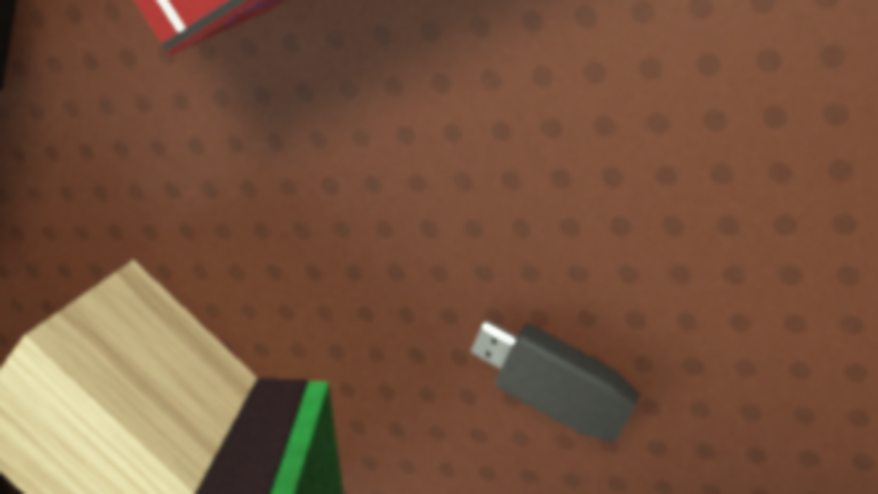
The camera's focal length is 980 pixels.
**Which side would I find the block at (x=113, y=419) on relative to my fingers, left or right?**
left

**How far apart sideways are the gripper tips and the plug, and in what direction?**
left 0.010 m

**how much distance between gripper fingers and the point at (x=395, y=409)**
0.133 m

**Please estimate how far the plug lies ahead of the gripper tips along its pointing axis.**
0.078 m

**How far in front of the tool tip does the block at (x=113, y=419) sit along the tool axis, ignoring sideways offset?**
0.079 m

